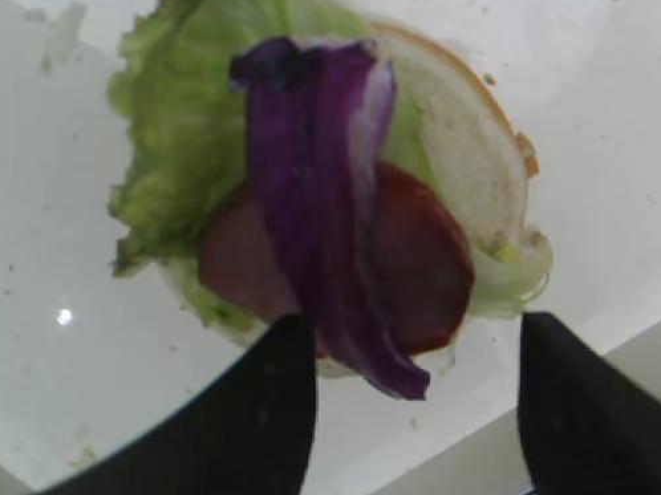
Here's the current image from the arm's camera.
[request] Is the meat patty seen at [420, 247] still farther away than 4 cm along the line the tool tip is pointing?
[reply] No.
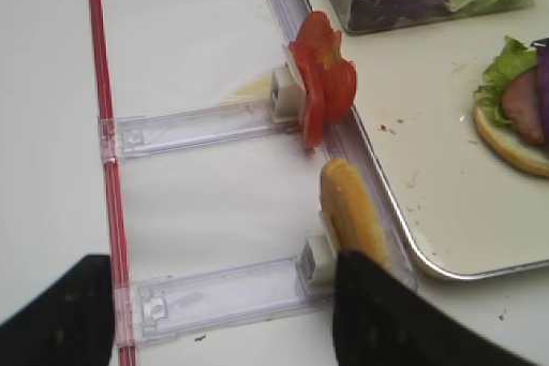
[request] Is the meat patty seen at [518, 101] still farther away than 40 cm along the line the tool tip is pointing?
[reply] No.
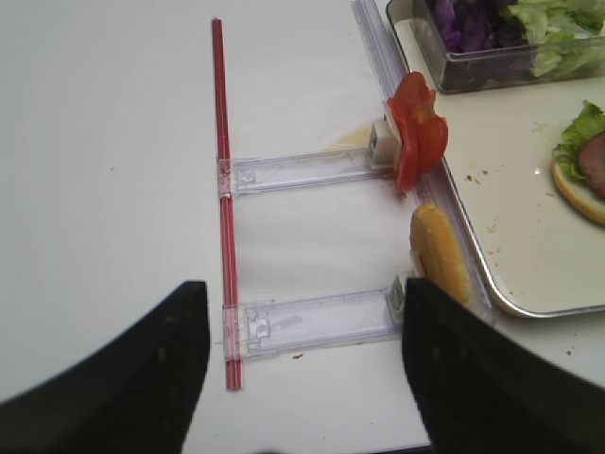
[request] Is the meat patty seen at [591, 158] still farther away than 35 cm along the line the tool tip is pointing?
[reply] No.
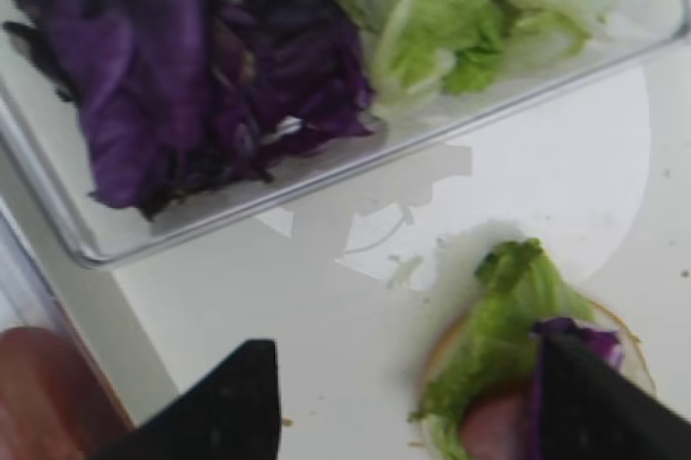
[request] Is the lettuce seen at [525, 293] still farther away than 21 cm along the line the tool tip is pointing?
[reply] No.
